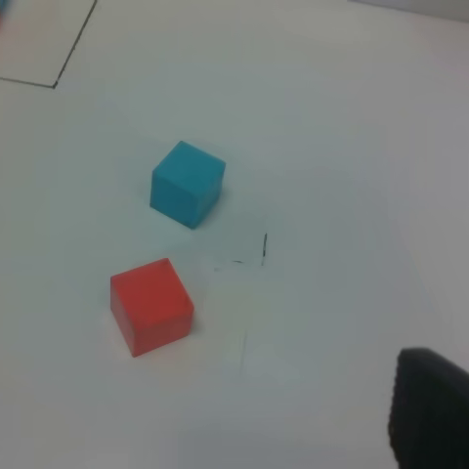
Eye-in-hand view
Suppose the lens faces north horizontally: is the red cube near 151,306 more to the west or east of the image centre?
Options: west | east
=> west
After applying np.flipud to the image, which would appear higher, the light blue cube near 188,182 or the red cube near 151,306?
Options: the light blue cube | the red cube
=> the red cube
